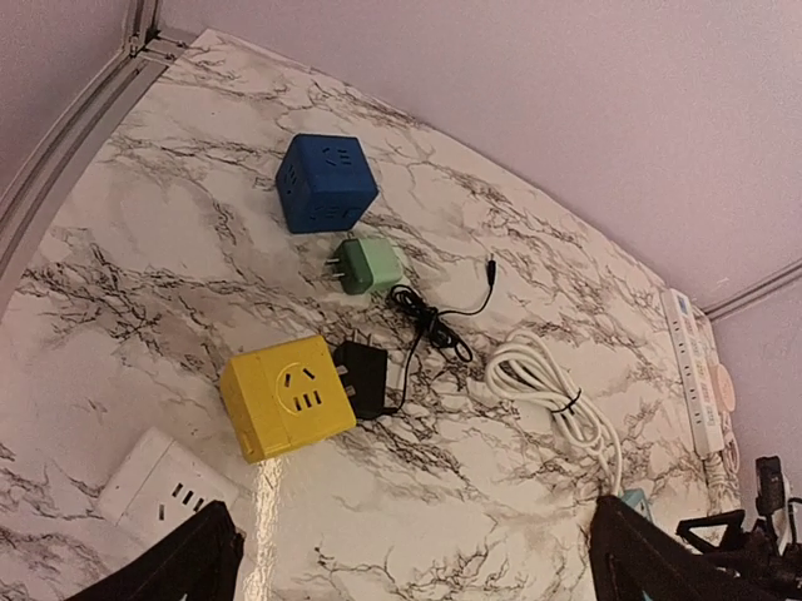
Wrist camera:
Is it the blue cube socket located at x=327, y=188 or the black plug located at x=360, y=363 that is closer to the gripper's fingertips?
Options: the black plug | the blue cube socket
the black plug
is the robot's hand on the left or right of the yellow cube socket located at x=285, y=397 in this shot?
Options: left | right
right
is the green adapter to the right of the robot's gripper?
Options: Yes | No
No
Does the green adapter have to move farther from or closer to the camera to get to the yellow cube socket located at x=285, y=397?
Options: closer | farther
closer
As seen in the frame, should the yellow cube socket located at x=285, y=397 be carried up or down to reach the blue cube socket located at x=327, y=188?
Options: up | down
up
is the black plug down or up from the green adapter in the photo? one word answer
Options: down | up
down
